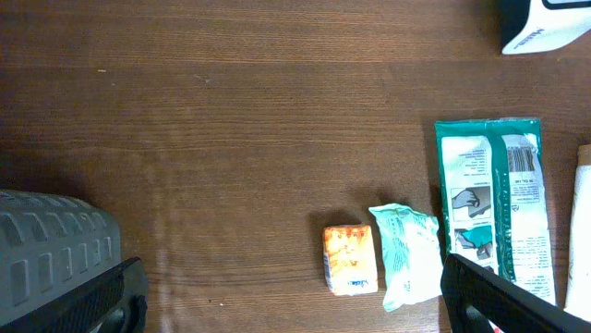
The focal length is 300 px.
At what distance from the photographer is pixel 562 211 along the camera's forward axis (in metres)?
0.380

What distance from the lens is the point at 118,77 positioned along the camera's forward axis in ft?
1.184

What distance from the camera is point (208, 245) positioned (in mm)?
353

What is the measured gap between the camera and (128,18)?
36.7 cm

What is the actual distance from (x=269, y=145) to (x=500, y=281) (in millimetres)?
307

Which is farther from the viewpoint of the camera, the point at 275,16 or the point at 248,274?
the point at 275,16

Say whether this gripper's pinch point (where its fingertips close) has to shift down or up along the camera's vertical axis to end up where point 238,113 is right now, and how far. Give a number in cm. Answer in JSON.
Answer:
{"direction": "up", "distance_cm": 9.9}

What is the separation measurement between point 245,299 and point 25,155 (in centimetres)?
30.8

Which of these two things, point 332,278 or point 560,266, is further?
point 560,266

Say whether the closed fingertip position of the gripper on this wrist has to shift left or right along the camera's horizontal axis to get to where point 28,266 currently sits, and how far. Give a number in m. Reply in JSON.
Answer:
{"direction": "left", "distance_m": 0.171}

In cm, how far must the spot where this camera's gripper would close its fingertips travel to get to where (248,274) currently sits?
27.9

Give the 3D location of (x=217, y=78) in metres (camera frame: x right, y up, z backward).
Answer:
(-0.097, 0.109, -0.368)

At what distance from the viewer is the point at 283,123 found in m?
0.368

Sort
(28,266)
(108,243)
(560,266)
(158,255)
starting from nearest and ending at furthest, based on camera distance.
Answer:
(28,266)
(108,243)
(158,255)
(560,266)

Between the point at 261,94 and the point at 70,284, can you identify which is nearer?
the point at 70,284

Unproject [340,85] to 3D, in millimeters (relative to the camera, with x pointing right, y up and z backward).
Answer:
(55, 102, -376)

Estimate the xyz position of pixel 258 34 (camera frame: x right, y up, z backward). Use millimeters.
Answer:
(-48, 166, -375)

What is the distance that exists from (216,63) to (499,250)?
16.19 inches

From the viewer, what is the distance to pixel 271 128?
1.203 ft

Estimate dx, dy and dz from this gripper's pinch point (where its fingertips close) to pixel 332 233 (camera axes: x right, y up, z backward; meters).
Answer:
(0.042, -0.041, -0.242)

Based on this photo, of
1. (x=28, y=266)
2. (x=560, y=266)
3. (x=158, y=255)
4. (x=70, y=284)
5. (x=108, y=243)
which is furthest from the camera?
(x=560, y=266)

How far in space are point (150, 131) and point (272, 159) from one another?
5.90 inches

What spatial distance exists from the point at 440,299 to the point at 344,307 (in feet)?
0.387

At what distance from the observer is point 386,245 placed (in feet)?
1.114

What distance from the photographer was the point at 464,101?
383 millimetres

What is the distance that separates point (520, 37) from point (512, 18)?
2.9 cm

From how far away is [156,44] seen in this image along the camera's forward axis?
14.43 inches
